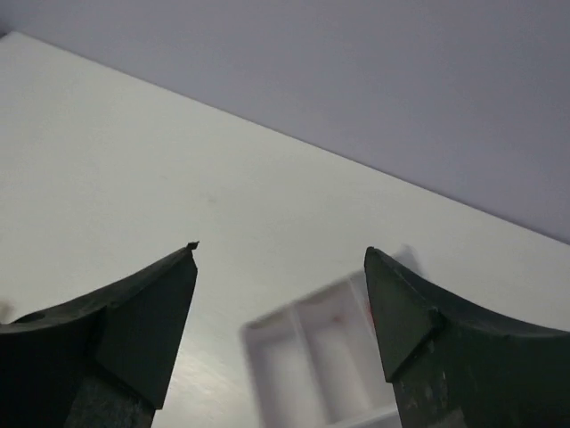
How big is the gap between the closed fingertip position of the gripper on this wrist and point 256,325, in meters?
0.230

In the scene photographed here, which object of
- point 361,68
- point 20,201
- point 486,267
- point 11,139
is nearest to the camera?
point 361,68

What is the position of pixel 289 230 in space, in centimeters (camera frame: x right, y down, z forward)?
(-0.4, 2.3, 42.2)

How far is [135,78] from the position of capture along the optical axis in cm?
58.2

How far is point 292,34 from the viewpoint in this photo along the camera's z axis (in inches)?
14.60

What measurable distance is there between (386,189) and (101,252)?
0.358 m

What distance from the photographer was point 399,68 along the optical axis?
1.126ft

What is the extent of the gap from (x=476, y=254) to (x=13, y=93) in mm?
740

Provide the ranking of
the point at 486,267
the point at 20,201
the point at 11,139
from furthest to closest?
the point at 11,139 > the point at 20,201 > the point at 486,267

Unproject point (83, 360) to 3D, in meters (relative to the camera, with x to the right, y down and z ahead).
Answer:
(-0.043, 0.031, 0.071)

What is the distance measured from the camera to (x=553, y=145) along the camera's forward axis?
331 millimetres

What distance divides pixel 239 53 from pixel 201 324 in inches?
12.60

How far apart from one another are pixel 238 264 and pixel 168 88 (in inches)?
13.09

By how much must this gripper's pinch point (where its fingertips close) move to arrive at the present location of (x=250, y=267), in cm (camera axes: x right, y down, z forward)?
(-4.2, 4.5, 24.8)

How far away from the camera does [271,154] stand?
0.488 meters

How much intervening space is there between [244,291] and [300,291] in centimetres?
6.1

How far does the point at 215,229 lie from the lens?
1.394 ft

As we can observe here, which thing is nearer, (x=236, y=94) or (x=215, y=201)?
(x=215, y=201)

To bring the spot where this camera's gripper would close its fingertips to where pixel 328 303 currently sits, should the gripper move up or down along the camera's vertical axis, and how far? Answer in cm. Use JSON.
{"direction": "down", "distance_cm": 6.8}

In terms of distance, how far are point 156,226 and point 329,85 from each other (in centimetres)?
26.8

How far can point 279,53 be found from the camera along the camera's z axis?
39.8 cm

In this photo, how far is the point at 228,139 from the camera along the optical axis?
505mm

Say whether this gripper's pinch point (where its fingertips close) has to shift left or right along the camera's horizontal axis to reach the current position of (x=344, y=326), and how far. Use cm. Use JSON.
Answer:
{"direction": "right", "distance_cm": 5.7}

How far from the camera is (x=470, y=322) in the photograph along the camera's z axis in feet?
0.239

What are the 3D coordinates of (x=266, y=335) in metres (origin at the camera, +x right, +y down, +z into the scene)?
(-0.026, 0.124, 0.350)

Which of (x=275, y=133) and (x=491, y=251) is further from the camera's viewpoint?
(x=275, y=133)

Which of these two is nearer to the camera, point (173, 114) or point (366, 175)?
point (366, 175)
